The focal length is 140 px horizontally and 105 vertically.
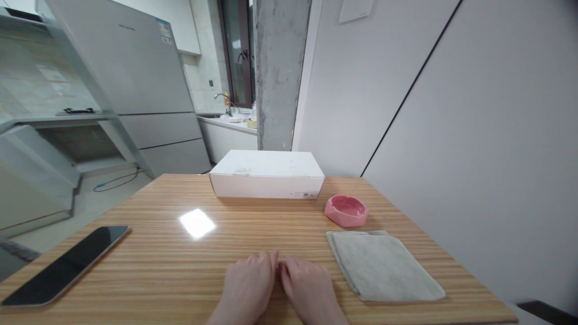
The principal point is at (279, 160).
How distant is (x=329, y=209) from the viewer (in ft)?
1.294

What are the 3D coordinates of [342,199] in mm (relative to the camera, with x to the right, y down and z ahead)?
(193, 157, 433)

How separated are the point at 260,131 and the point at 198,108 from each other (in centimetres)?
216.3

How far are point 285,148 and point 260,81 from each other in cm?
44.8

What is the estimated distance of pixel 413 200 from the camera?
0.591 metres

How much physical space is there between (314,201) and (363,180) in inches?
10.93

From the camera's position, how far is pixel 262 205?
0.452m

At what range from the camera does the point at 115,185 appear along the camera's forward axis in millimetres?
1609

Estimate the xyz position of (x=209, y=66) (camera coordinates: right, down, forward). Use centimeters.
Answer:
(-91.0, -162.1, 182.6)

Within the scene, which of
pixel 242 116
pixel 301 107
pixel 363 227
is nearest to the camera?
pixel 363 227

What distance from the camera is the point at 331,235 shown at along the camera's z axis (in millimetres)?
345

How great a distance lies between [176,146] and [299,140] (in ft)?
4.157

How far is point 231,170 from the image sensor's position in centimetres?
43.6

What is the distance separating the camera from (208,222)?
377 mm

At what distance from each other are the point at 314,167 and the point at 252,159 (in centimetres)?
22.7

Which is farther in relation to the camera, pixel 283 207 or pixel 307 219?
pixel 283 207

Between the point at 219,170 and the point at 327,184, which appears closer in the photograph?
the point at 219,170

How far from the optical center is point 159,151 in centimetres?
130.1

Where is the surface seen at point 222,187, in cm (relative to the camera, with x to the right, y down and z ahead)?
(-18.0, 11.2, 44.6)

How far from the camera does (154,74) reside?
1020 mm

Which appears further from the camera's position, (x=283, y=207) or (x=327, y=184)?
(x=327, y=184)

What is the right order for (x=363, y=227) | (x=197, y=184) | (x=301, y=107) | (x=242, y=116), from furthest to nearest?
1. (x=242, y=116)
2. (x=301, y=107)
3. (x=197, y=184)
4. (x=363, y=227)

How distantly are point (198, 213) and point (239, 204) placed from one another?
11.6cm
